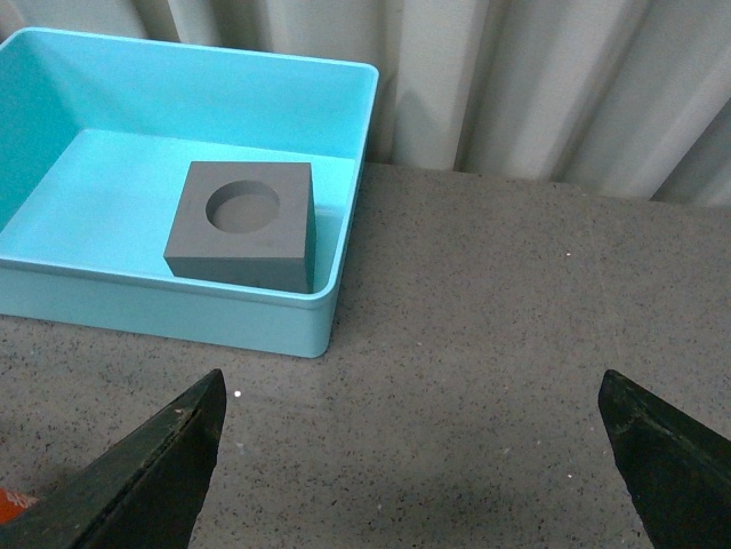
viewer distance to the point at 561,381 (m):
0.333
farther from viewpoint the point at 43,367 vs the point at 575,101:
point at 575,101
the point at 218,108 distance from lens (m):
0.428
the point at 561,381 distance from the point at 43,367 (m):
0.376
